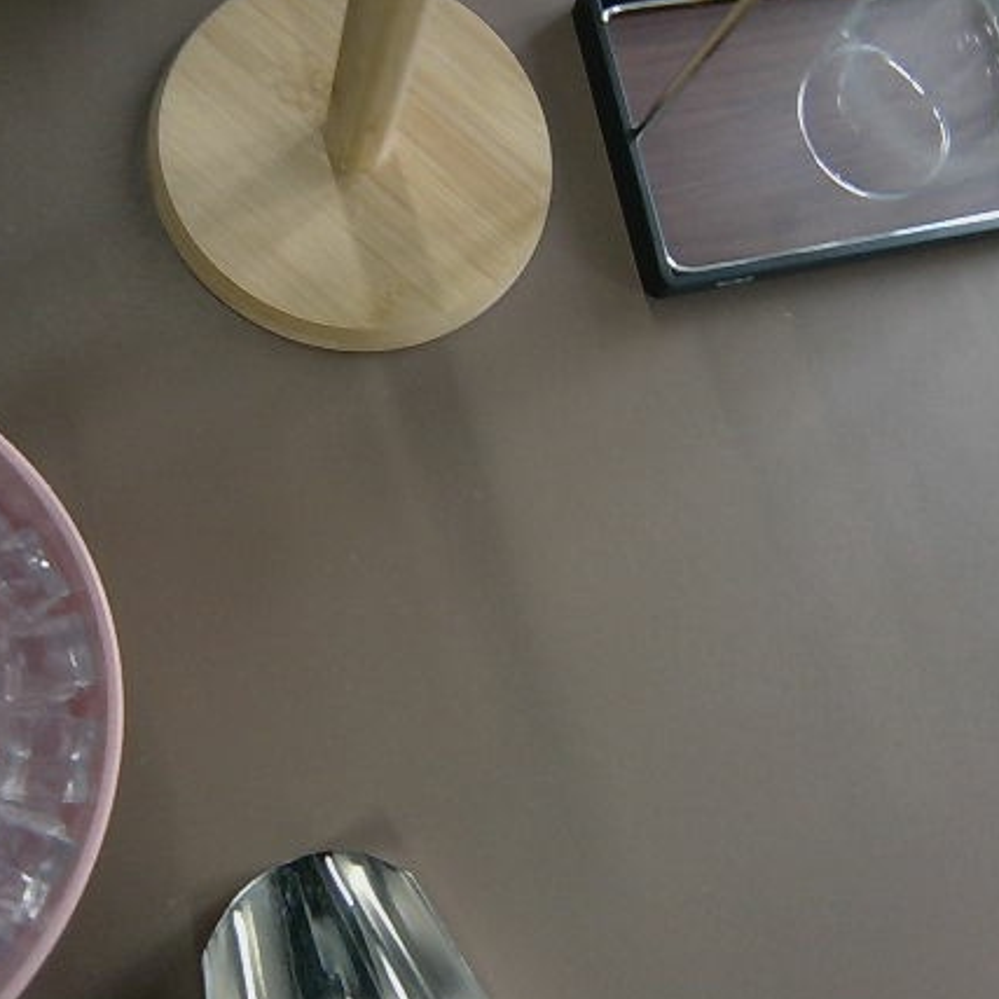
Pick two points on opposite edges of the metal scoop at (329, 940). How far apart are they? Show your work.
Physical span ≈ 8.0 cm
Endpoints: (209, 940), (450, 940)
Apparent span = 450 - 209 = 241 px
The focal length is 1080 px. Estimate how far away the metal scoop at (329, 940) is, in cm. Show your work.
Distance from the camera = focal length · physical span / apparent span = 1080 · 8.0 / 241 = 35.9 cm
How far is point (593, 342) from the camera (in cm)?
43.7
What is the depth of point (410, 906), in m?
0.37
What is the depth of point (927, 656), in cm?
44.2
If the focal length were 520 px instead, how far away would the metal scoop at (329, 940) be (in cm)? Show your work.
Distance from the camera = focal length · physical span / apparent span = 520 · 8.0 / 241 = 17.3 cm
